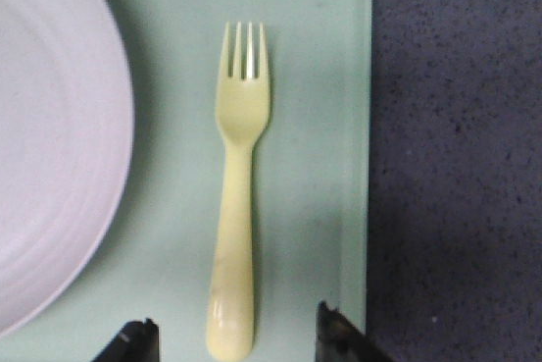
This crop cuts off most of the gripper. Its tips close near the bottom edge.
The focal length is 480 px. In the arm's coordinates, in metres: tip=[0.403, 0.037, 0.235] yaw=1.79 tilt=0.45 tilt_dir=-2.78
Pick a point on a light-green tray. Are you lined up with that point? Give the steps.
Light-green tray: at (148, 271)
Where the gripper would land: (252, 308)
Error right in the picture ≈ -0.050 m
Error up in the picture ≈ 0.018 m
Picture right, in the arm's axes = (cos(yaw), sin(yaw)) = (cos(1.79), sin(1.79)) = (-0.217, 0.976)
Picture up, in the arm's axes = (-sin(yaw), cos(yaw)) = (-0.976, -0.217)
Move = error right · picture right + error up · picture up = -0.050 · (-0.217, 0.976) + 0.018 · (-0.976, -0.217) = (-0.007, -0.053) m
Target = tip + move = (0.403, 0.037) + (-0.007, -0.053) = (0.396, -0.016) m
Length of the move = √((-0.007)² + (-0.053)²) = 0.053 m
Lined up (within 0.02 m)? 0.053 ≥ 0.02, so no
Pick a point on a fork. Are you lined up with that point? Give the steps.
Fork: at (242, 95)
Where the gripper would land: (252, 308)
Error right in the picture ≈ -0.001 m
Error up in the picture ≈ 0.101 m
Picture right, in the arm's axes = (cos(yaw), sin(yaw)) = (cos(1.79), sin(1.79)) = (-0.217, 0.976)
Picture up, in the arm's axes = (-sin(yaw), cos(yaw)) = (-0.976, -0.217)
Move = error right · picture right + error up · picture up = -0.001 · (-0.217, 0.976) + 0.101 · (-0.976, -0.217) = (-0.098, -0.023) m
Target = tip + move = (0.403, 0.037) + (-0.098, -0.023) = (0.305, 0.014) m
Length of the move = √((-0.098)² + (-0.023)²) = 0.101 m
Lined up (within 0.02 m)? 0.101 ≥ 0.02, so no
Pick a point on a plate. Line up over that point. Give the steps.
Plate: at (24, 92)
Where the gripper would land: (252, 308)
Error right in the picture ≈ -0.108 m
Error up in the picture ≈ 0.107 m
Picture right, in the arm's axes = (cos(yaw), sin(yaw)) = (cos(1.79), sin(1.79)) = (-0.217, 0.976)
Picture up, in the arm's axes = (-sin(yaw), cos(yaw)) = (-0.976, -0.217)
Move = error right · picture right + error up · picture up = -0.108 · (-0.217, 0.976) + 0.107 · (-0.976, -0.217) = (-0.081, -0.129) m
Target = tip + move = (0.403, 0.037) + (-0.081, -0.129) = (0.322, -0.092) m
Length of the move = √((-0.081)² + (-0.129)²) = 0.152 m
Lined up before moving (within 0.02 m)? 0.152 ≥ 0.02, so no
